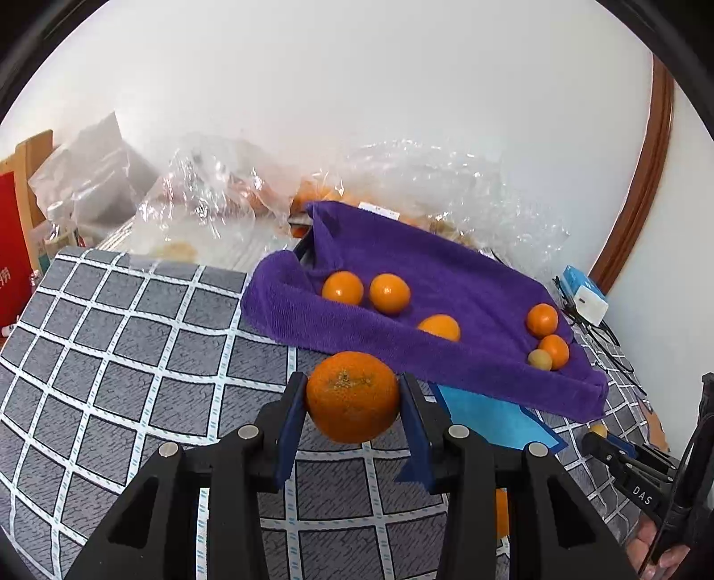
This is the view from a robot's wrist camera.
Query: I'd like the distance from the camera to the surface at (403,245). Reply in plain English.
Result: Around 33 centimetres.
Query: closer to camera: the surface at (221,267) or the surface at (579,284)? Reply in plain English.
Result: The surface at (221,267) is nearer.
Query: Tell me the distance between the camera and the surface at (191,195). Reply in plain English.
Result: 24 centimetres or so.
